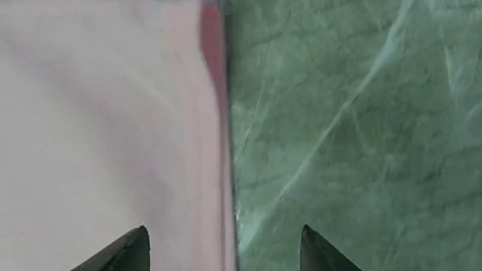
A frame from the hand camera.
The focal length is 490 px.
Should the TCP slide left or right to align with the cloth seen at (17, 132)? Pretty sure it's left.
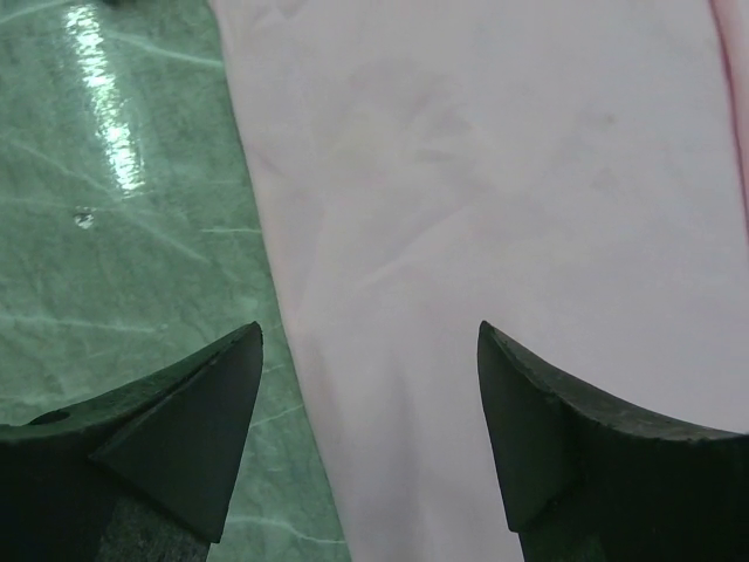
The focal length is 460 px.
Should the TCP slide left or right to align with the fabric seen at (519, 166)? Pretty sure it's right.
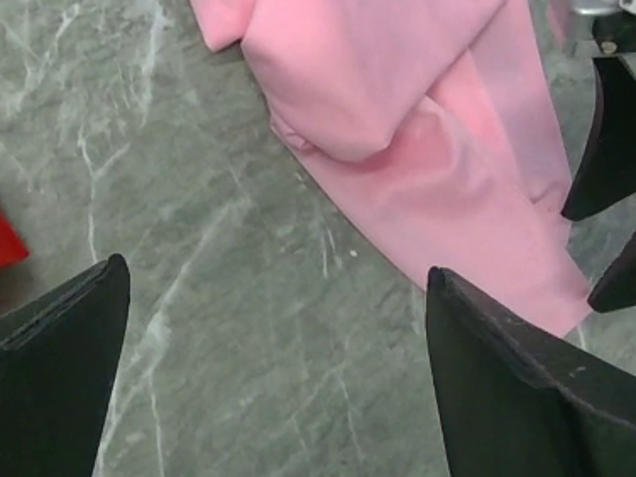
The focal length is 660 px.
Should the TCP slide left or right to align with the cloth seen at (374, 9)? Pretty sure it's right.
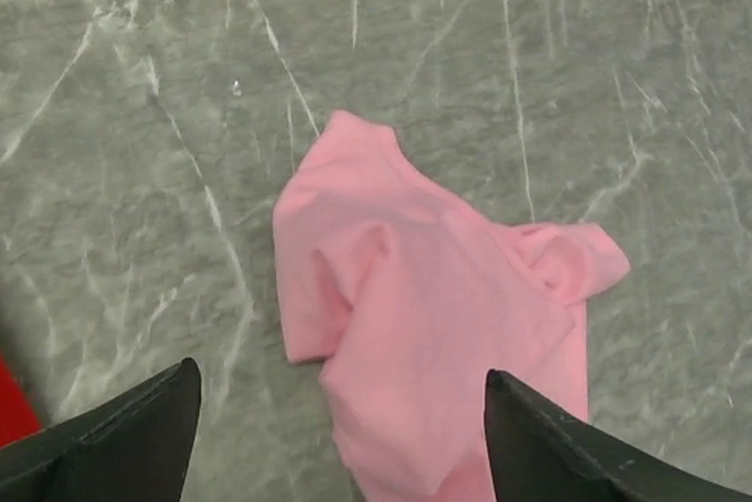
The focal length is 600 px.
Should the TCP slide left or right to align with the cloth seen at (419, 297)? Pretty sure it's right.
